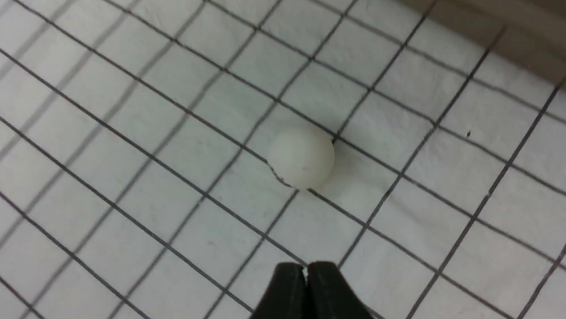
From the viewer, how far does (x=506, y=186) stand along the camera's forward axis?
0.323 meters

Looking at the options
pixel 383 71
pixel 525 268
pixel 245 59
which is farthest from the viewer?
pixel 245 59

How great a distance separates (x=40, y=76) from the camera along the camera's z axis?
427 millimetres

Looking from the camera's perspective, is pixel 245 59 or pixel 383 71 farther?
pixel 245 59

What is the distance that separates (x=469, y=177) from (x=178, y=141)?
0.205m

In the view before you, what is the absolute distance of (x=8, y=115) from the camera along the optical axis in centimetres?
41.8

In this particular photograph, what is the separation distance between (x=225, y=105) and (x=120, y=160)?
88mm

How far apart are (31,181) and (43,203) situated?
0.023 m

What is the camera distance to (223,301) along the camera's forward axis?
0.327 m

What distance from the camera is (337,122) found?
1.190 feet

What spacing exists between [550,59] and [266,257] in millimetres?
237

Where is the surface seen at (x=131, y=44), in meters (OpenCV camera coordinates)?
(-0.124, -0.094, 0.424)

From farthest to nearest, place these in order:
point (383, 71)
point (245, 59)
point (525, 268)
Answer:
point (245, 59), point (383, 71), point (525, 268)

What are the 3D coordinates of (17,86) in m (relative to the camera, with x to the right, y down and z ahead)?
(-0.218, -0.060, 0.427)

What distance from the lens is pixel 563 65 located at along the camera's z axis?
35.1 centimetres

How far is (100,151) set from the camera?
38.9 cm

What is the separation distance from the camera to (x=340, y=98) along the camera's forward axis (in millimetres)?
370

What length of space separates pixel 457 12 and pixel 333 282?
330 millimetres

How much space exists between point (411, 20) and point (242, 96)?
5.45 inches

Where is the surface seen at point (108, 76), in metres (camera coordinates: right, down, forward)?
(-0.140, -0.067, 0.416)

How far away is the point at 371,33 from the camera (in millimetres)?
387

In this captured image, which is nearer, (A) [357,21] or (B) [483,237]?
(B) [483,237]

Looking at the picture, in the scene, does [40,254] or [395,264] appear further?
[40,254]
